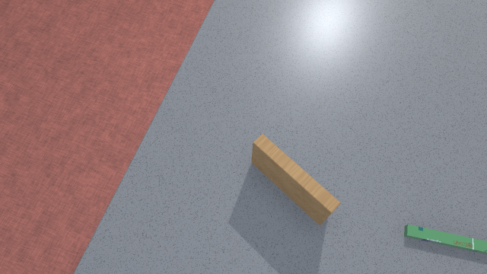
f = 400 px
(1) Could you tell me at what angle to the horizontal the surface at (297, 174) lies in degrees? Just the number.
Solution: 1
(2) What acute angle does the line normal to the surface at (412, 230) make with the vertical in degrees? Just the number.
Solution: 0
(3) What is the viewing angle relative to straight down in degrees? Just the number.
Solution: 23
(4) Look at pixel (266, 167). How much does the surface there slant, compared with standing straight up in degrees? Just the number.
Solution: 0
